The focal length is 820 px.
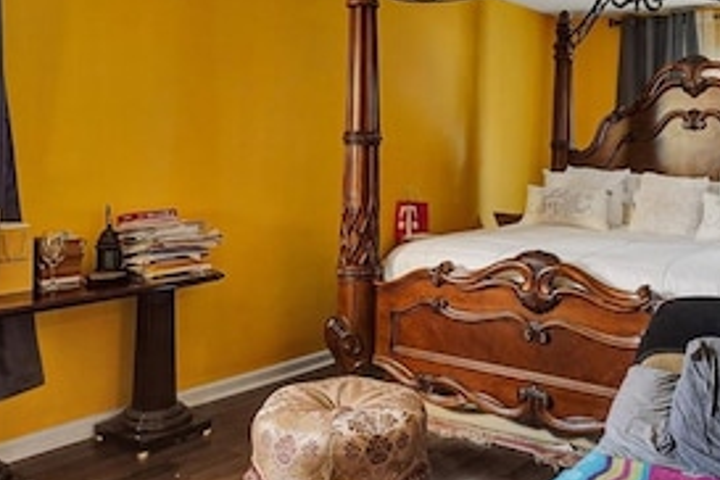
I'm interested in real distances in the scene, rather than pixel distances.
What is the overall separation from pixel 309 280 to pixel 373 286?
925mm

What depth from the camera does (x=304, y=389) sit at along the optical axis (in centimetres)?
294

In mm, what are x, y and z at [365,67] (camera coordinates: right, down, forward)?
(38, -750, 3586)

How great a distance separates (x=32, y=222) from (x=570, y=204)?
2.78 meters

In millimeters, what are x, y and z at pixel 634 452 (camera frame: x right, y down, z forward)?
(699, 539, 2020)

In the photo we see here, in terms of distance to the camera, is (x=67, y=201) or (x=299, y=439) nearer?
(x=299, y=439)

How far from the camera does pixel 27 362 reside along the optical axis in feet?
10.8

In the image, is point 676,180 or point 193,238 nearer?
point 193,238

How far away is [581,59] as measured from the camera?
6.32 meters

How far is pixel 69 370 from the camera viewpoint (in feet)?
11.9

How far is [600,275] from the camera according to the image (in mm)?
3148

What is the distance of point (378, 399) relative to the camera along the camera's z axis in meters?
2.81

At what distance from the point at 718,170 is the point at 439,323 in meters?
2.15

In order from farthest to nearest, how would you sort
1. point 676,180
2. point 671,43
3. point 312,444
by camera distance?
point 671,43
point 676,180
point 312,444

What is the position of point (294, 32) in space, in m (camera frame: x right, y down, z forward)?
(-0.32, -1.08, 4.35)

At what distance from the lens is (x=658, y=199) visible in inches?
176

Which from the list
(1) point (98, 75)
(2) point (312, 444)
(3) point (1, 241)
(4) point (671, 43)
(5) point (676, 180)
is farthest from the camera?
(4) point (671, 43)

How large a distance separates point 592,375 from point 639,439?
1.03 m

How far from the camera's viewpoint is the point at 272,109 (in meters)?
4.29

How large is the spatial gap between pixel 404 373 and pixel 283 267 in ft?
3.58

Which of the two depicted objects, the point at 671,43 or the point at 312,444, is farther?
the point at 671,43

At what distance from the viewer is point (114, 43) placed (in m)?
3.64

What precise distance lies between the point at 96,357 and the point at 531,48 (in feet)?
13.0
